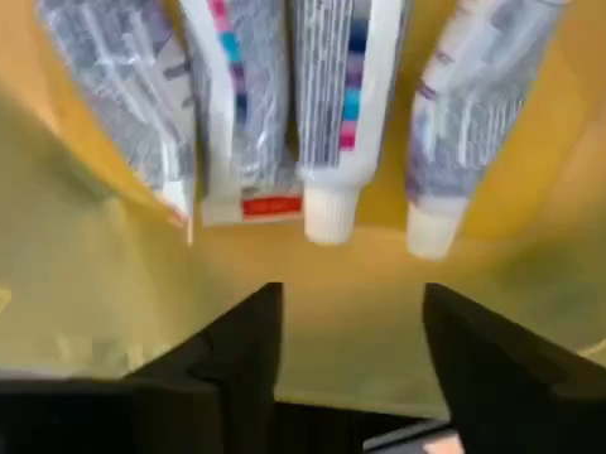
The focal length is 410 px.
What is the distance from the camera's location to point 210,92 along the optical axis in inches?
4.61

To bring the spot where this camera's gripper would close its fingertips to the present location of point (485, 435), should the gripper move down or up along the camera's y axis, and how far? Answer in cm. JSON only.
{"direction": "down", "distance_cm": 1.9}

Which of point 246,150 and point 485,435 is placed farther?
point 246,150

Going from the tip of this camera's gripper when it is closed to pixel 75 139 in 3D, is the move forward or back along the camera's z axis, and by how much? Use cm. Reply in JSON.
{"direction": "forward", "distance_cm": 2.8}

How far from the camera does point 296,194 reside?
0.141m

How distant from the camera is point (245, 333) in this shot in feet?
0.247

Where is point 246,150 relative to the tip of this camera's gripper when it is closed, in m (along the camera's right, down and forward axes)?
(-0.030, -0.042, 0.016)

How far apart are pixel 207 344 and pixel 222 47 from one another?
0.240 ft

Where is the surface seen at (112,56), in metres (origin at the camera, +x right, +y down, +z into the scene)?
(-0.047, -0.042, 0.102)

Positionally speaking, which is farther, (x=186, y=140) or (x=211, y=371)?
(x=186, y=140)

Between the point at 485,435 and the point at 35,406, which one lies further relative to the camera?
the point at 485,435

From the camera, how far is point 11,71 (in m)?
0.124

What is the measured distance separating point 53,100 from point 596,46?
0.531 ft

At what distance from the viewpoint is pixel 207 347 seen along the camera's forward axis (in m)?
0.070

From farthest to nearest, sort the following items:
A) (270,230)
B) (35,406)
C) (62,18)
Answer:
(270,230) → (62,18) → (35,406)

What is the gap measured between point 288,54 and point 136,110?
0.043 metres

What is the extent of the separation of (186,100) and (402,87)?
0.063m

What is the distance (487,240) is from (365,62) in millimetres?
87

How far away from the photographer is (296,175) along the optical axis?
0.437ft

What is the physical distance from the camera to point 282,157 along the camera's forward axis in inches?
4.98

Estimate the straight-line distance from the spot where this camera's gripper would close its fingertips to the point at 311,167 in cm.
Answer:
4.0

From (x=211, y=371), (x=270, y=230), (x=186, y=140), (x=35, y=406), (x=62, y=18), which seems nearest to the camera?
(x=35, y=406)

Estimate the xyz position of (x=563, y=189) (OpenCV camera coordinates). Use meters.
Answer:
(0.090, -0.013, 0.137)

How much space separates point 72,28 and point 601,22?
0.135 meters

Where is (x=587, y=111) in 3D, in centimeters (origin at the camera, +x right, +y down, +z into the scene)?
(8.8, -3.6, 12.3)

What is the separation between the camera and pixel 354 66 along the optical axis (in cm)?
10.5

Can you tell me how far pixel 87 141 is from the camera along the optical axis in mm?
138
